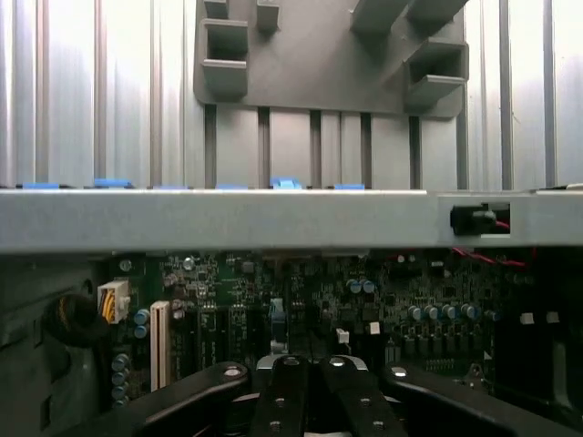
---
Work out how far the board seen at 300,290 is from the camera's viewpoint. approximately 9.9 inches
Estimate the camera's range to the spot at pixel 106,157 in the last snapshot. approximately 10.1 inches
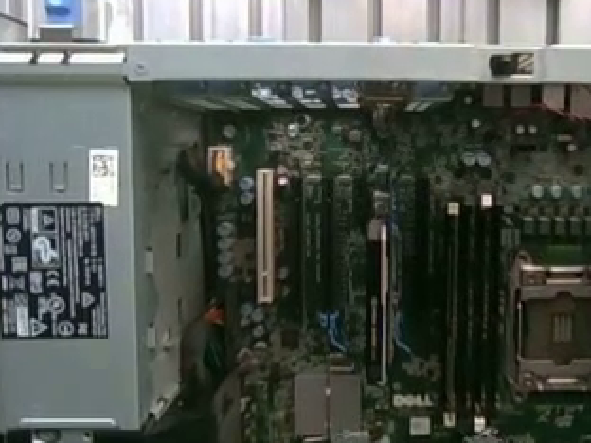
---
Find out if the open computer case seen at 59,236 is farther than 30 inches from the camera no
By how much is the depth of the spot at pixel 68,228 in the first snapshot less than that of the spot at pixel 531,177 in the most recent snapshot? 15.0 inches
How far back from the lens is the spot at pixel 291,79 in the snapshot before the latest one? approximately 10.6 inches
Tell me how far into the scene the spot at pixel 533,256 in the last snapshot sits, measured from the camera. approximately 18.9 inches
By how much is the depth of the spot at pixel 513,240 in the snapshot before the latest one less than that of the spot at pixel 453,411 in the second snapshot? 15.0 inches
